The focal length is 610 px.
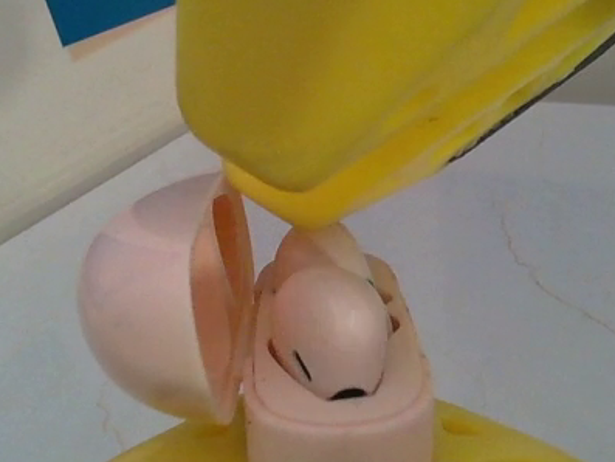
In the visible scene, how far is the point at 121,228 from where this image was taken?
66 mm

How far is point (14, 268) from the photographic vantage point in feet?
1.628

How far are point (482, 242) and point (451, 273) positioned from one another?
0.040m

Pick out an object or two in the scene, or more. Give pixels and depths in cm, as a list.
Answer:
- pale pink earbud (324, 343): 6.0 cm
- pink charging case (340, 459): 5.7 cm

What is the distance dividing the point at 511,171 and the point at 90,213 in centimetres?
37.2

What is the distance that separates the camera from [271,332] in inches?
2.63

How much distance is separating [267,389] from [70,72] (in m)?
0.614

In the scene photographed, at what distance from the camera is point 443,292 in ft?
1.233

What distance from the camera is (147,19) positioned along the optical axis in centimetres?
67.2

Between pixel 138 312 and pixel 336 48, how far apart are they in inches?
1.21

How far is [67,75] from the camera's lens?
1.977 feet

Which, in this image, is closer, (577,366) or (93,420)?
(577,366)

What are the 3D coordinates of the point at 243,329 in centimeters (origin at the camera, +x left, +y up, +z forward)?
(0.8, -1.2, 7.6)

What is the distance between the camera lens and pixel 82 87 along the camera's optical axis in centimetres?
61.7

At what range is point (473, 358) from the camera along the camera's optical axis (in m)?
0.324

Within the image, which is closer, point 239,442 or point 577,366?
point 239,442

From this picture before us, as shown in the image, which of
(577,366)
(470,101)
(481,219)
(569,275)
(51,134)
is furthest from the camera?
(51,134)

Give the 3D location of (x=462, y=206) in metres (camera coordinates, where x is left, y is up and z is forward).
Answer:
(-0.117, 0.018, 0.456)
